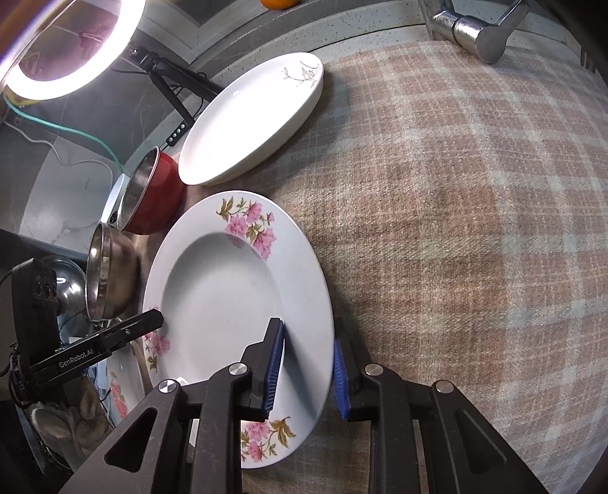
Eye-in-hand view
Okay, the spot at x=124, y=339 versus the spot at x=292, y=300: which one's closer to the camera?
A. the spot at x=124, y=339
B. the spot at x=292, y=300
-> B
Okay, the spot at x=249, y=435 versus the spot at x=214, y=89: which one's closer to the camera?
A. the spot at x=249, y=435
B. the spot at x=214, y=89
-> A
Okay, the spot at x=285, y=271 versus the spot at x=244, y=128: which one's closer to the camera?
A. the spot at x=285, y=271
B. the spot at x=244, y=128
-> A
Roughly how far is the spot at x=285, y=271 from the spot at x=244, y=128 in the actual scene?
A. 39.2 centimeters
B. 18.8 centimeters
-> B
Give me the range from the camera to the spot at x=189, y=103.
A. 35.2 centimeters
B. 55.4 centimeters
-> A
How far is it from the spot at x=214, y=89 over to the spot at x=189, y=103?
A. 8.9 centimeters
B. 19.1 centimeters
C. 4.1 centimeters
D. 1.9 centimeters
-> A
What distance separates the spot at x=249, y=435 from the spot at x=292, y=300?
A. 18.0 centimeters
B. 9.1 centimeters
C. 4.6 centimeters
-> B
